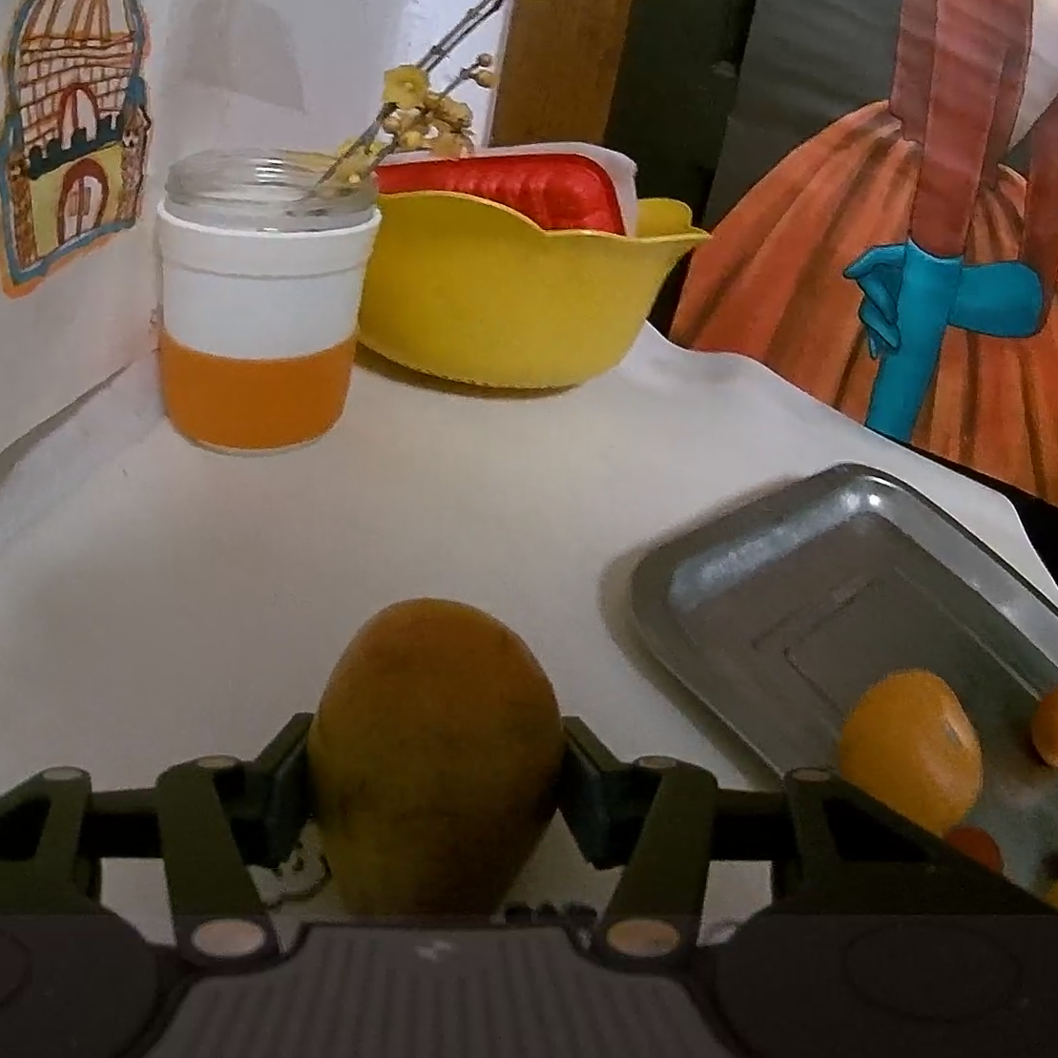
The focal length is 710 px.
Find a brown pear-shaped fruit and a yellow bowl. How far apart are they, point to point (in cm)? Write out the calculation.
Brown pear-shaped fruit: at (437, 741), depth ≈ 11.4 cm
Yellow bowl: at (474, 294), depth ≈ 28.3 cm
Offset in the image plane ≈ 14.4 cm
Depth offset = 28.3 − 11.4 = 16.9 cm
Straight-line distance = √(offset in the image plane² + depth offset²) = √(14.4² + 16.9²) = 22.2 cm
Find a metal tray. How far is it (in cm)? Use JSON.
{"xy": [835, 582], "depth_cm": 25.7}
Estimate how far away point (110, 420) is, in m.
0.25
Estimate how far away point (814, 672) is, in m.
0.22
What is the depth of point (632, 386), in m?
0.38
